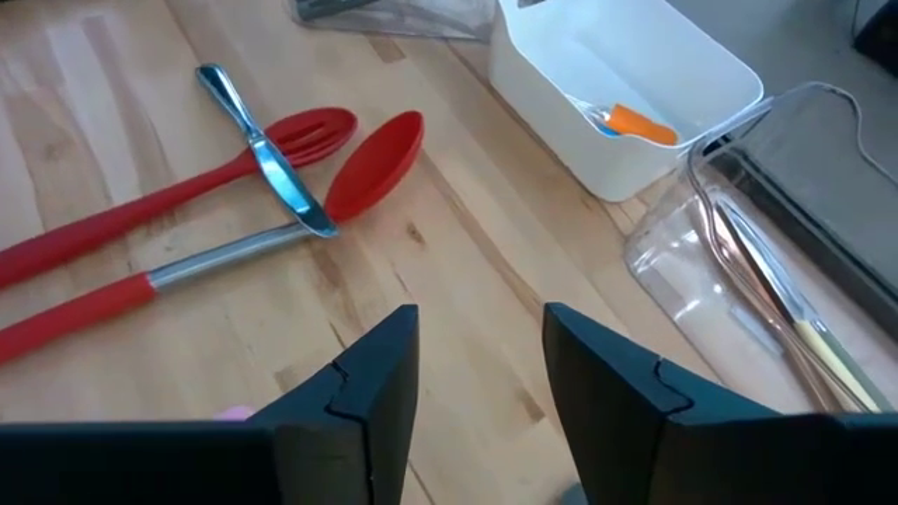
(1) From the camera's perspective, should a hand pushing the red spoon at (379, 163) sideways toward the gripper start on its right or left side?
Solution: left
(2) Would a robot that believes the thin handle at (129, 293) is further left than the red spoon at (379, 163) in this view be mistaken?
Solution: no
(3) To centre the thin handle at (129, 293) in a zoomed-in view, which direction should the view window pan, right or left?
Solution: left
